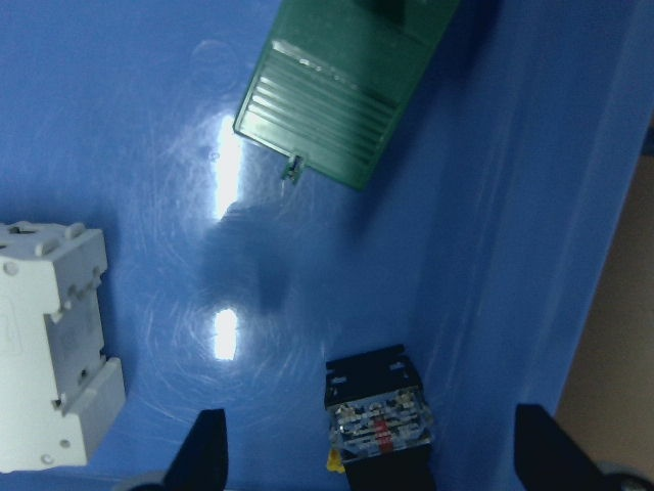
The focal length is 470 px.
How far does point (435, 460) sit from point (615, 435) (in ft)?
0.26

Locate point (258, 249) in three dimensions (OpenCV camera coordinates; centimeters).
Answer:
(-2.7, 0.1, 17.7)

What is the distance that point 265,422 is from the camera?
0.20m

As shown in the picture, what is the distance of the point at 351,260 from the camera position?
179 mm

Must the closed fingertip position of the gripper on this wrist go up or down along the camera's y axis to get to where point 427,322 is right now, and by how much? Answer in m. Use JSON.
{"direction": "up", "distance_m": 0.028}

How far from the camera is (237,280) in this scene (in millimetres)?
181

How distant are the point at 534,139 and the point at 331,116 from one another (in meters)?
0.08

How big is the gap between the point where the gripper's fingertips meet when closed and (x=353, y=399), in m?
0.01

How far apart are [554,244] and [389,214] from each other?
5.6cm

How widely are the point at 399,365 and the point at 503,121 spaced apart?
9.6 cm

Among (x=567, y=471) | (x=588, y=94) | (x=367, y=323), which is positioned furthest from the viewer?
(x=367, y=323)

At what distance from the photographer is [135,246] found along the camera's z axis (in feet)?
0.57

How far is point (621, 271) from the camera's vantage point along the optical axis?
185mm

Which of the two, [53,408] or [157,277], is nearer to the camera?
[53,408]

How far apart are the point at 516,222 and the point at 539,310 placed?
32mm

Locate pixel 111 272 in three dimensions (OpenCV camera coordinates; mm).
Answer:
(-82, 9, 178)

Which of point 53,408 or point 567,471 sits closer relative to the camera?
point 567,471

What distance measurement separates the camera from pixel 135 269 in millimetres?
178

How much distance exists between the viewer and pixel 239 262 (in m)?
0.18

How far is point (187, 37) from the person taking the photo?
15.3cm

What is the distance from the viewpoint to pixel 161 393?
194 mm

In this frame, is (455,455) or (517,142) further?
(455,455)

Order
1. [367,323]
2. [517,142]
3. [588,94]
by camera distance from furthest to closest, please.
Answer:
[367,323]
[517,142]
[588,94]

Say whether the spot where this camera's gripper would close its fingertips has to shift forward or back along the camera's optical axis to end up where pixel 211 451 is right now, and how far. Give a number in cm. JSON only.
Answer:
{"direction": "back", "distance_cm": 3.1}

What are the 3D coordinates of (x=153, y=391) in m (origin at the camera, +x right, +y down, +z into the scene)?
(-0.072, 0.059, 0.193)

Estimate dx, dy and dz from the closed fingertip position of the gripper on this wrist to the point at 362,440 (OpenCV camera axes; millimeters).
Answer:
(-1, 11, 8)
